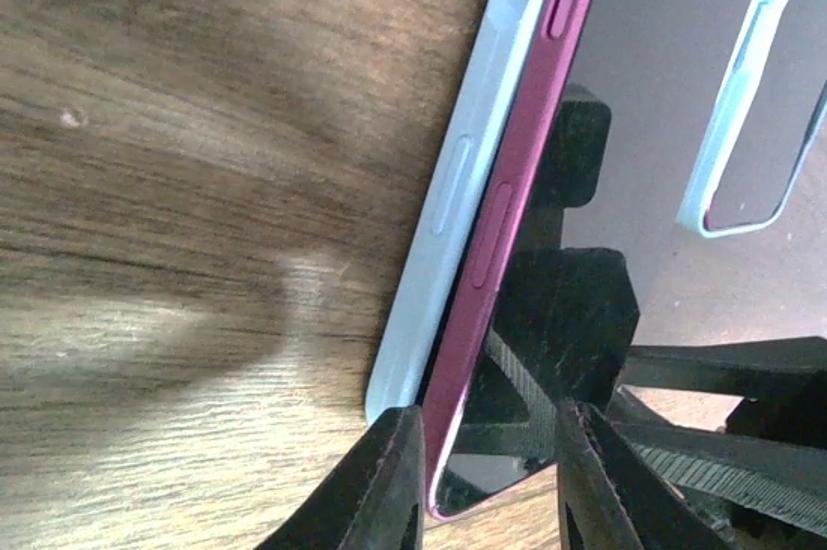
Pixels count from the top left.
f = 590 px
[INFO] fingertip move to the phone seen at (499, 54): Right 1 millimetre, up 56 millimetres and forward 28 millimetres
